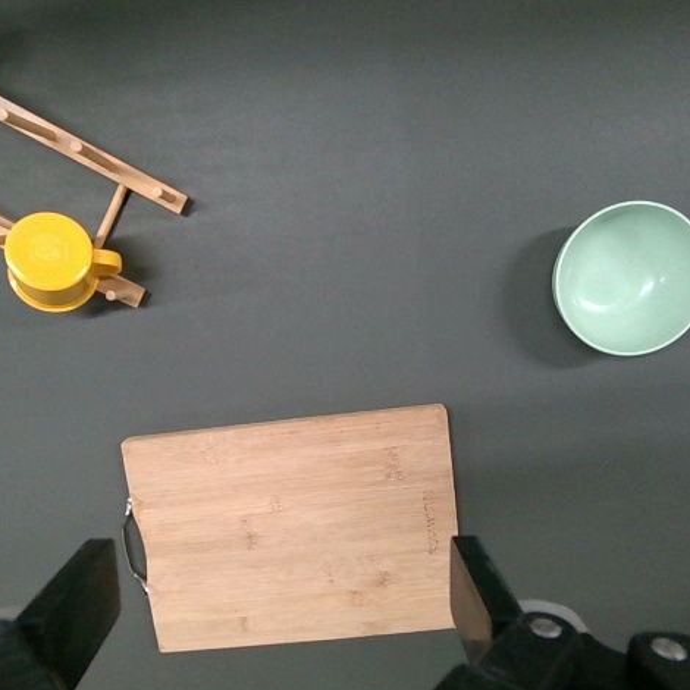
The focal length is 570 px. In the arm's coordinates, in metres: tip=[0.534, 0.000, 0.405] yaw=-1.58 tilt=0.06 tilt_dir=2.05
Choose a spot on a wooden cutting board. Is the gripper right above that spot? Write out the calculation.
Wooden cutting board: at (306, 529)
Where the gripper would land: (333, 373)
Error right in the image ~ -0.031 m
Error up in the image ~ -0.160 m
Image right, in the arm's axes = (cos(yaw), sin(yaw)) = (cos(-1.58), sin(-1.58)) = (-0.009, -1.000)
Image up, in the arm's axes = (-sin(yaw), cos(yaw)) = (1.000, -0.009)
Move = error right * image right + error up * image up = -0.031 * (-0.009, -1.000) + (-0.160) * (1.000, -0.009) = (-0.160, 0.032) m
New position = tip + move = (0.534, 0.000) + (-0.160, 0.032) = (0.374, 0.032) m
Distance to move = sqrt((-0.160)**2 + 0.032**2) = 0.163 m
Lined up (within 0.02 m)? 0.163 >= 0.02, so no
